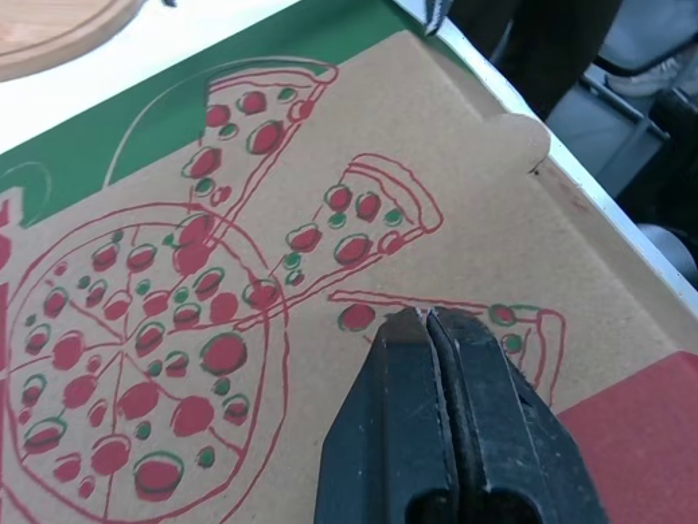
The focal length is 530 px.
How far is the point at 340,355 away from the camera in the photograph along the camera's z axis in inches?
4.32

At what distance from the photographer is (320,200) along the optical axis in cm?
13.5

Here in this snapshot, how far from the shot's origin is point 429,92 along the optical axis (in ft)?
0.467

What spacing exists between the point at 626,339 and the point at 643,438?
0.018m

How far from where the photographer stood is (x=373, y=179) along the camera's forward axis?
0.133 metres

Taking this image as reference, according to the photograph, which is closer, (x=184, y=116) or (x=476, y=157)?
(x=476, y=157)

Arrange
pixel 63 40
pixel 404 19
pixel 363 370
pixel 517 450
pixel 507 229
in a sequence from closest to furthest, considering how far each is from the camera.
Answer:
pixel 517 450
pixel 363 370
pixel 507 229
pixel 404 19
pixel 63 40

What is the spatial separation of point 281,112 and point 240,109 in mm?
16

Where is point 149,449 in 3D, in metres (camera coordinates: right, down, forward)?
(-0.042, 0.040, 0.114)

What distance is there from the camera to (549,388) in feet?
0.298

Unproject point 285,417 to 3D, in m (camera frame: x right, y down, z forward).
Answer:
(-0.013, 0.031, 0.107)

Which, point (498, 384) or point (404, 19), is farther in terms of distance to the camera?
point (404, 19)

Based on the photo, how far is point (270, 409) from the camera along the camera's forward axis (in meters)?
0.109

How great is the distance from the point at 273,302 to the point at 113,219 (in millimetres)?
66

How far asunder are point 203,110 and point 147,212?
0.131 ft

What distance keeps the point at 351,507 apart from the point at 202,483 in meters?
0.059

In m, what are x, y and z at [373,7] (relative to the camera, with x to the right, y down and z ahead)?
(0.008, -0.082, 0.172)

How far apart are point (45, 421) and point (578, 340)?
0.121m

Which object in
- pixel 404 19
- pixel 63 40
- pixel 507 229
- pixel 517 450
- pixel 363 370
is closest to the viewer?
pixel 517 450

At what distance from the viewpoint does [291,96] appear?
0.162 meters

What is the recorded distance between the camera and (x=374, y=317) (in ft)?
0.367

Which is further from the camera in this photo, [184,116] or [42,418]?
[184,116]

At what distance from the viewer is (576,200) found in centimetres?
11.0
